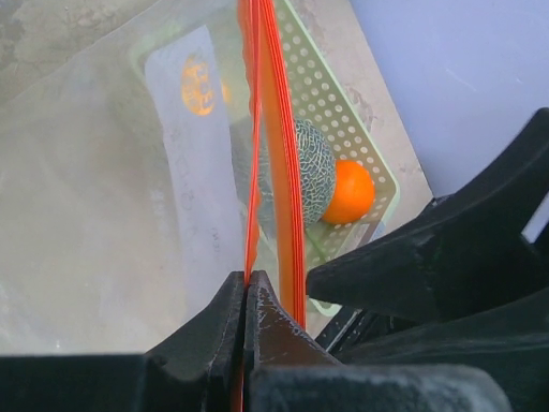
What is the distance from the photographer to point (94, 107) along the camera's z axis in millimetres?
366

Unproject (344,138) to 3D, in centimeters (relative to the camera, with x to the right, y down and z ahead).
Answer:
(8.4, -8.1, 50.4)

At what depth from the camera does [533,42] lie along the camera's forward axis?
58.8 cm

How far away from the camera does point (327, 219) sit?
0.49 metres

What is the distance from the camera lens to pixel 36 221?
1.053 feet

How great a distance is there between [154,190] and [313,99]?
0.22 metres

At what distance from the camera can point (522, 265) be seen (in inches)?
6.55

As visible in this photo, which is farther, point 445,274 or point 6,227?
point 6,227

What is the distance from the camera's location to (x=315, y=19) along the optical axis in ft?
1.98

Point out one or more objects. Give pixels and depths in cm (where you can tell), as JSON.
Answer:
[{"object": "strip", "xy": [257, 107]}, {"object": "small orange fruit", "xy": [350, 192], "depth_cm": 46.8}, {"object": "grey-green melon", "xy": [317, 171], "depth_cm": 35.6}]

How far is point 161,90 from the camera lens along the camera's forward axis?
39.3cm

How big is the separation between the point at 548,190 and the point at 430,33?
0.59m

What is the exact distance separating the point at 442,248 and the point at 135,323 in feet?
0.92

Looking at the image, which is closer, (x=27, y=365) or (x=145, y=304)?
(x=27, y=365)

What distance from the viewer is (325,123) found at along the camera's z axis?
50.4 centimetres

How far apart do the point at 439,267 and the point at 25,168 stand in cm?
30.7

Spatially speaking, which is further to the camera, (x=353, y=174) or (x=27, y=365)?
(x=353, y=174)

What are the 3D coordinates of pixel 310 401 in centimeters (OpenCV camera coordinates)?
(0.3, 1.5, 3.1)
